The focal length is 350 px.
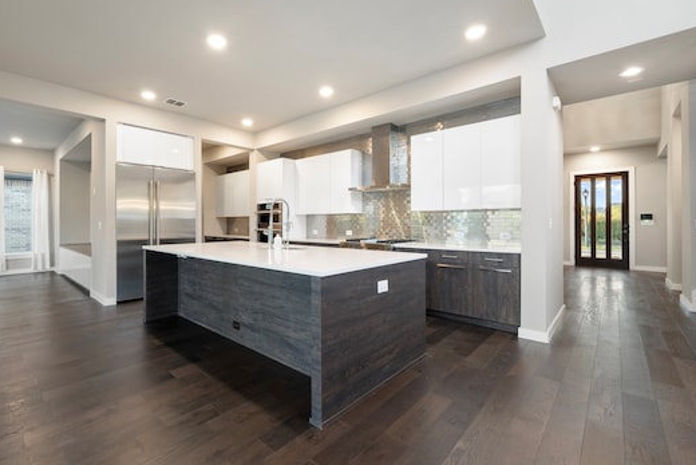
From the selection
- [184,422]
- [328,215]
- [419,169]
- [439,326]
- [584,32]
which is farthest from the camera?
[328,215]

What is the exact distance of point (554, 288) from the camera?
3.78 m

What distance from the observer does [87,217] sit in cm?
717

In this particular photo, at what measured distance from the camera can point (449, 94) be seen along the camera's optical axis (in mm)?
3734

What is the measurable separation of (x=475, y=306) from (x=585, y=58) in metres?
2.40

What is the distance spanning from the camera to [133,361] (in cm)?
260

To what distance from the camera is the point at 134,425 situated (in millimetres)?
1783

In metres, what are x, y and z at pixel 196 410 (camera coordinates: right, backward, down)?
(-0.89, -1.96, 1.03)

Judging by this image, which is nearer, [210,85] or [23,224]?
[210,85]

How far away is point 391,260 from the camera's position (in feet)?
7.97

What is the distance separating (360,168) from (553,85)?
2.55 metres

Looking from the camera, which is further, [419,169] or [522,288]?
[419,169]

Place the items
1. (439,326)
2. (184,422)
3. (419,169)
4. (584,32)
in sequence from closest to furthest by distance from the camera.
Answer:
1. (184,422)
2. (584,32)
3. (439,326)
4. (419,169)

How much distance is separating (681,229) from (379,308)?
5304 mm

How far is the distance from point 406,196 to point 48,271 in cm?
780

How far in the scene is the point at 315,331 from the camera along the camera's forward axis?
6.26 feet

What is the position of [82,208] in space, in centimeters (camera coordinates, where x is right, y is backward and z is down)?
(-585, -709, -53)

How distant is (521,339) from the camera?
3366mm

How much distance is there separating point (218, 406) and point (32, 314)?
352cm

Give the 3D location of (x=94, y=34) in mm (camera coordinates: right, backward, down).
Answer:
(-2179, -2745, -1697)

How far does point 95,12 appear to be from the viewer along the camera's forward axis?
2.46 metres

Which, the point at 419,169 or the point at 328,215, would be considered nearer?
the point at 419,169

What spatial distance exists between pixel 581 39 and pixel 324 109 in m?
2.95
